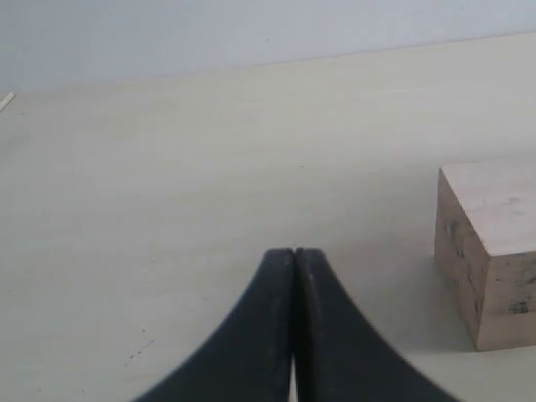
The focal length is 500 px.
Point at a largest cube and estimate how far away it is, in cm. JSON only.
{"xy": [528, 246], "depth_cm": 25.2}
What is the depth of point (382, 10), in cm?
63.4
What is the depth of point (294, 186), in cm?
44.3
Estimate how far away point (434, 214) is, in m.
0.386
